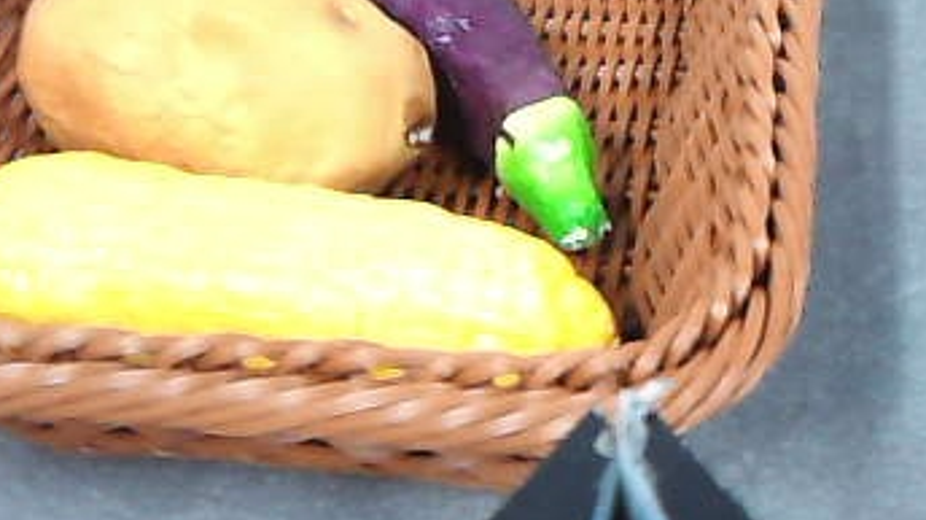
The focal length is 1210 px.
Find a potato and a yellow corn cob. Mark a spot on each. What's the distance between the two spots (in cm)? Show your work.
Potato: at (203, 55), depth ≈ 23.9 cm
Yellow corn cob: at (90, 238), depth ≈ 22.1 cm
Gap across the image ≈ 3.8 cm
Depth gap = 23.9 - 22.1 = 1.8 cm
Straight-line distance = √(gap across the image² + depth gap²) = √(3.8² + 1.8²) = 4.2 cm
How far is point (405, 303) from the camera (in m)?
0.212
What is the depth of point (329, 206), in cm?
22.8
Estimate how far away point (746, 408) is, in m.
0.251
